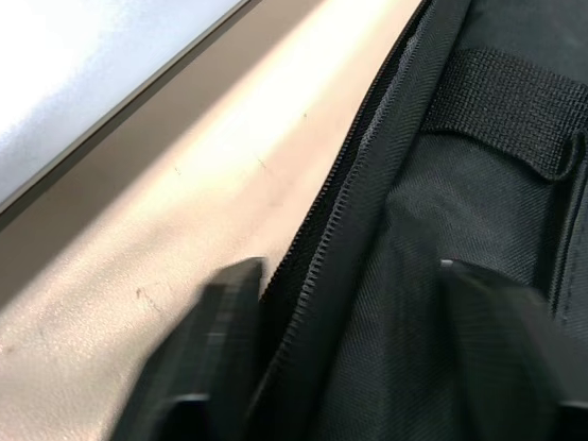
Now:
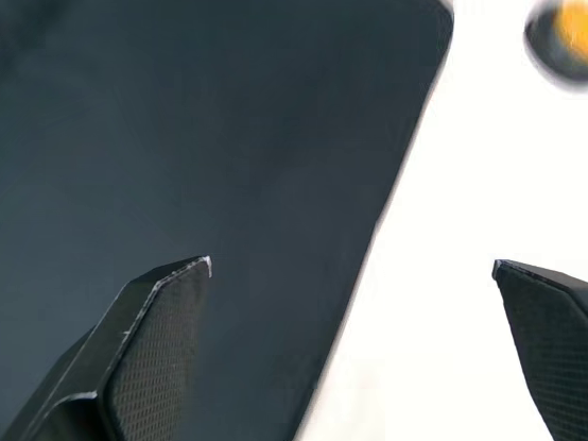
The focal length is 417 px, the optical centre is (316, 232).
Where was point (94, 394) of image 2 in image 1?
on the gripper
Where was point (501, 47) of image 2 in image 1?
out of view
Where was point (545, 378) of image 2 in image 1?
on the gripper
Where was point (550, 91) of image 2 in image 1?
out of view
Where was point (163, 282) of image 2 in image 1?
on the gripper
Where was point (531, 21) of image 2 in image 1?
out of view
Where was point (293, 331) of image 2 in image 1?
out of view
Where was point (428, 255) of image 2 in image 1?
out of view
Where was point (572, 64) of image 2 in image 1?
out of view
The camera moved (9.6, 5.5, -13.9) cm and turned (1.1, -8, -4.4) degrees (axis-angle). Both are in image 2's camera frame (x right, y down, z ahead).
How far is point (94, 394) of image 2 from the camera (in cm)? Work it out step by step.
In image 1: it moves with the camera, so can't triangulate
Estimated depth ≈ 5.6 cm
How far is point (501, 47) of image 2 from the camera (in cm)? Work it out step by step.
In image 1: out of view, so can't triangulate
Estimated depth ≈ 36.3 cm
